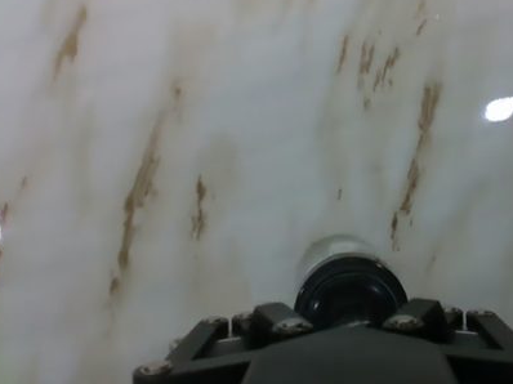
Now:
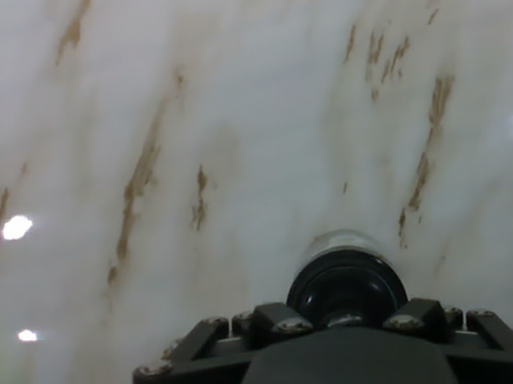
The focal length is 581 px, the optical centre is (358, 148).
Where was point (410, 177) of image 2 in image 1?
[402, 182]
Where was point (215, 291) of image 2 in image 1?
[217, 297]
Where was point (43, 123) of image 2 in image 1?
[40, 137]
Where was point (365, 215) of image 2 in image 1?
[359, 220]
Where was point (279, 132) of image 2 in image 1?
[275, 141]
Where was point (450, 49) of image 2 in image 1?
[437, 59]
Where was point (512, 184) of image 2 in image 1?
[497, 187]
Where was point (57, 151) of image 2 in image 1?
[55, 164]
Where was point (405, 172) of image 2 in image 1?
[397, 177]
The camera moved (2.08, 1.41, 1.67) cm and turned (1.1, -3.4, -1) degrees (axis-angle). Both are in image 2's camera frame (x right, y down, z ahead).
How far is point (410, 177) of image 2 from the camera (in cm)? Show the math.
In image 1: (402, 182)
Lens distortion: small
With the camera's turn undone = (402, 182) rotated by (-1.1, 3.4, 1) degrees = (436, 195)
Shift in x = 436 - 410 = 26 px
Pixels from centre = 436 - 358 = 78 px
Depth = (focal length · move right - pixels from centre · move ahead) / shift = (581 · 2.08 - 78 · 1.67) / 26 = (1208.48 - 130.26) / 26 = 1078.22 / 26 = 41.5 cm
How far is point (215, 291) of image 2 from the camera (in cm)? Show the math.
In image 1: (217, 297)
Lens distortion: small
With the camera's turn undone = (217, 297) rotated by (-1.1, 3.4, 1) degrees = (250, 305)
Shift in x = 250 - 215 = 35 px
Pixels from centre = 250 - 358 = -108 px
Depth = (focal length · move right - pixels from centre · move ahead) / shift = (581 · 2.08 - (-108) · 1.67) / 35 = (1208.48 - (-180.36)) / 35 = 1388.84 / 35 = 39.7 cm
